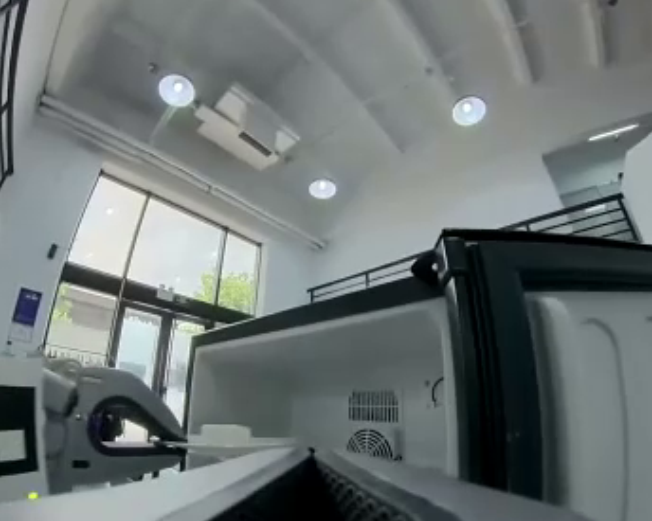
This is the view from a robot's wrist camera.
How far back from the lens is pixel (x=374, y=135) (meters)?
4.906 m
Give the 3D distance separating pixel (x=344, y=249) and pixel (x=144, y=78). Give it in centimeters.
436.9 cm
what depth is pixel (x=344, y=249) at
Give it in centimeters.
549.2 cm
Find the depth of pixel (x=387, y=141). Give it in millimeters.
4996 mm
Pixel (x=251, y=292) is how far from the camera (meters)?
5.039 m
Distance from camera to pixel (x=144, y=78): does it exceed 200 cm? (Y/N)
Y
